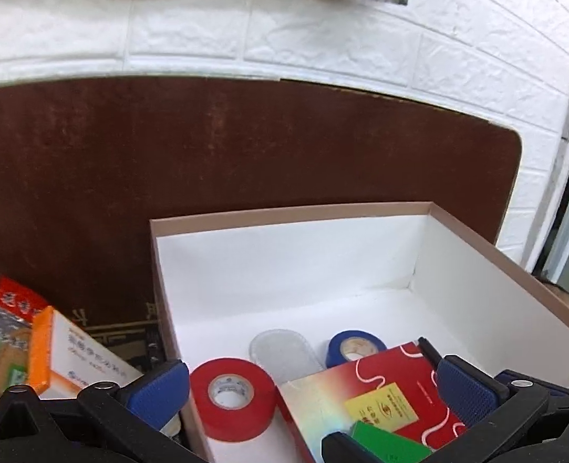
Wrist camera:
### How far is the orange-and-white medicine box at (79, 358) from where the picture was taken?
Approximately 8.6 in

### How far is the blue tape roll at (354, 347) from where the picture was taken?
Approximately 13.6 in

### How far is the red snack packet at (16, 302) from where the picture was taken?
Approximately 10.0 in

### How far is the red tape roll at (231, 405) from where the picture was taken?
Approximately 11.0 in

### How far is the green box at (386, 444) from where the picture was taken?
Approximately 8.7 in

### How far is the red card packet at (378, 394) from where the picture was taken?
Approximately 11.0 in

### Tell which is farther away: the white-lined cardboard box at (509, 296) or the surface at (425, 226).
The surface at (425, 226)

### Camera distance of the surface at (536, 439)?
Approximately 2.9 in

